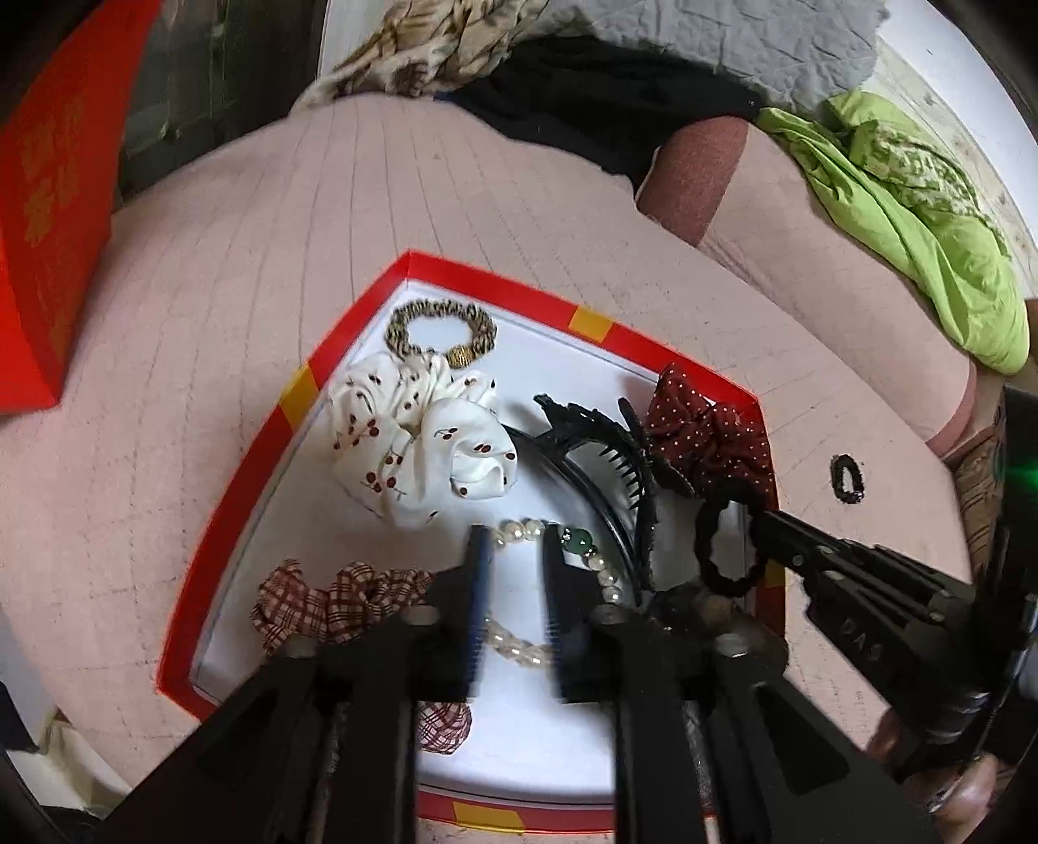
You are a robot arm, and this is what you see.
[request] Tell me if the white scrunchie at pixel [416, 442] would slide into a 9 centimetres opening without touching the sides. True or false?
[reply] True
[request] How far is the red box from me, looking through this camera?
[reply] Approximately 13.9 centimetres
[request] How far away does the plaid scrunchie at pixel [325, 598] sit from the point where this was shot?
[reply] Approximately 11.2 centimetres
